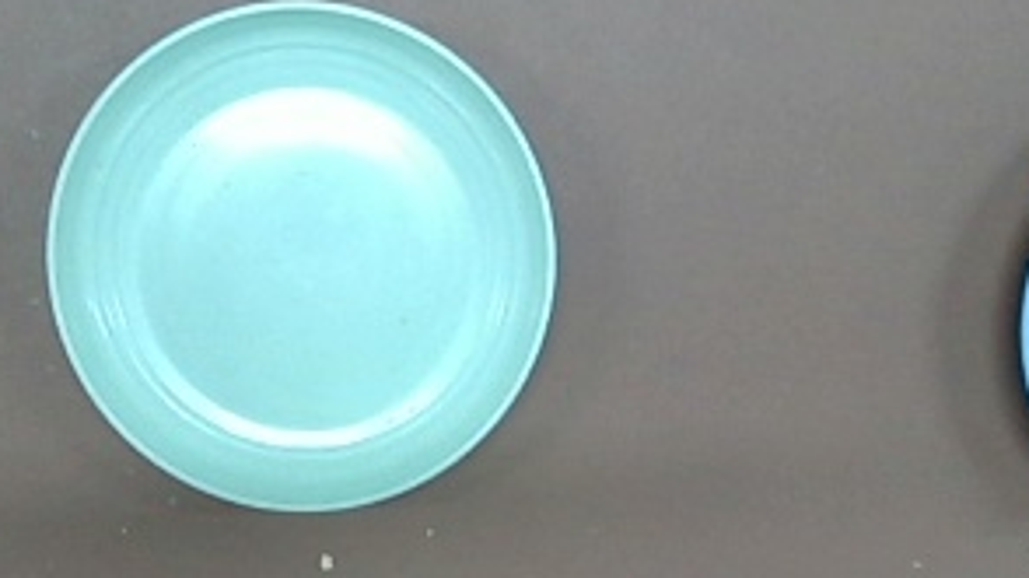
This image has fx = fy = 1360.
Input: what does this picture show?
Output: a round, pale teal plate on a grayish-brown surface, with a sliver of something blue at the right edge.
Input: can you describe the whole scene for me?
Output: a shiny pale teal plate with nothing on it sits on the left side of a plain grayish-brown surface. a bit of a blue object pokes in at the right edge, and there are a few small light specks near the bottom.
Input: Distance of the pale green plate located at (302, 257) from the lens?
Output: Maybe 21.6 inches.
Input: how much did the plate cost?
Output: can't tell from the photo
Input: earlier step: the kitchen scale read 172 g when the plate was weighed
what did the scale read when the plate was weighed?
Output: it read 172 g.
